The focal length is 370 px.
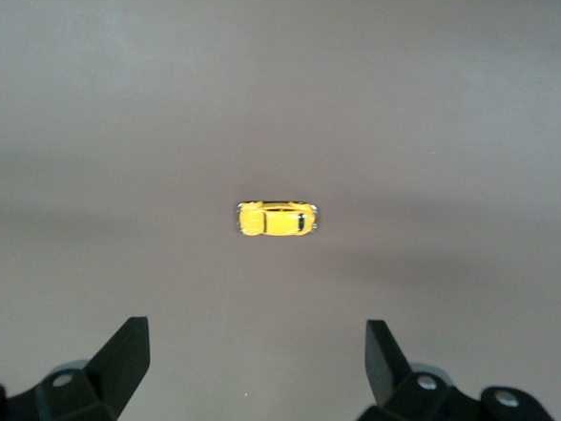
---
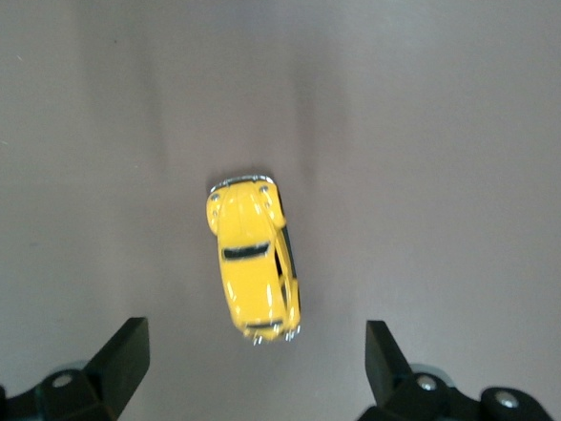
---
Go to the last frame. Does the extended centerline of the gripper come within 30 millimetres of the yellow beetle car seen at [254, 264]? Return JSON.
{"estimate": true}
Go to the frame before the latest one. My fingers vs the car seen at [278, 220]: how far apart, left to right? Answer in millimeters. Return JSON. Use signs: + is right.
{"right_mm": 5}
